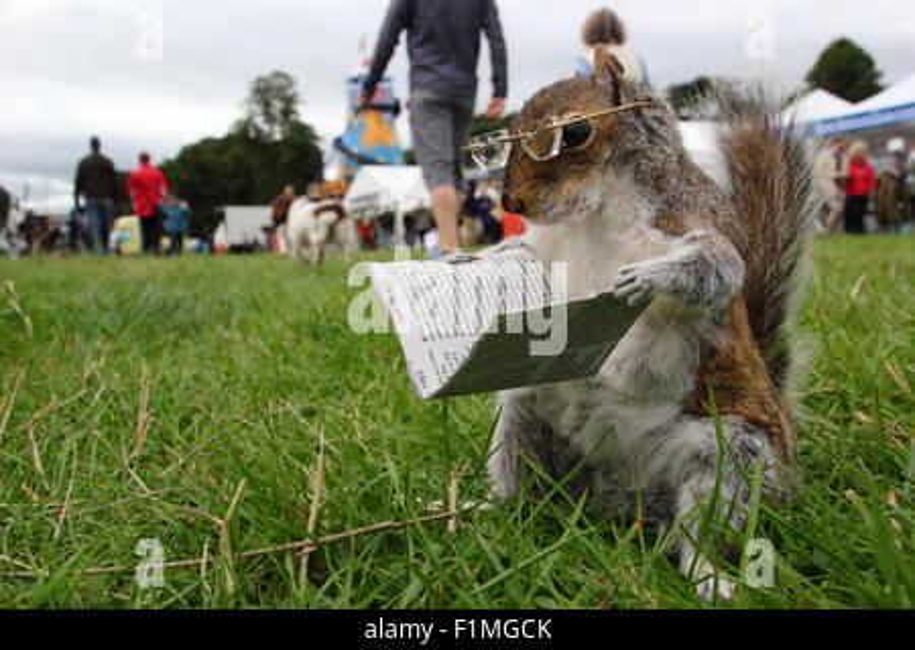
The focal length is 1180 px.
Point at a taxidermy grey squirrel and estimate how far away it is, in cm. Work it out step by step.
Location: (692, 323)
Edges: (663, 100), (704, 596)
Apparent size = sqrt((704 - 663)**2 + (596 - 100)**2) = 498 px
Actual size ~ 20.4 cm
Depth = focal length * actual size / apparent size = 1180 * 20.4 / 498 = 48.3 cm
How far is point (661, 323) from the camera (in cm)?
47.8
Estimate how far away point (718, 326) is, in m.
0.488
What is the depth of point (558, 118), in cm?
47.9
